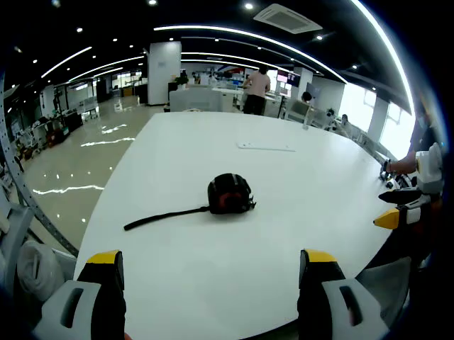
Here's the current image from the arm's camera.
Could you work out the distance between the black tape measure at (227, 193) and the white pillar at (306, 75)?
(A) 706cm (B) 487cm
(A) 706cm
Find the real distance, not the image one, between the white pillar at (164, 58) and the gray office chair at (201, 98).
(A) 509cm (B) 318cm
(A) 509cm
